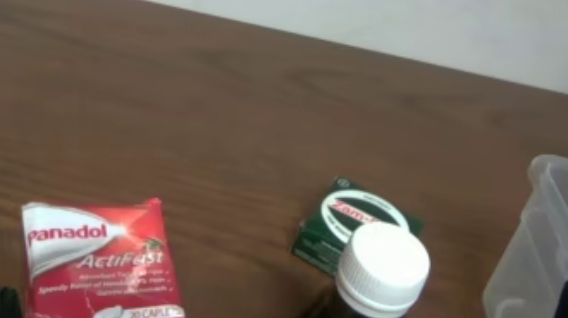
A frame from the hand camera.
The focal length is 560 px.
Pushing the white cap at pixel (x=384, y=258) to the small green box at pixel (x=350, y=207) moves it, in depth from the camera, farther
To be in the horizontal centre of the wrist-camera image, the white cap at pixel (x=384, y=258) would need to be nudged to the left.
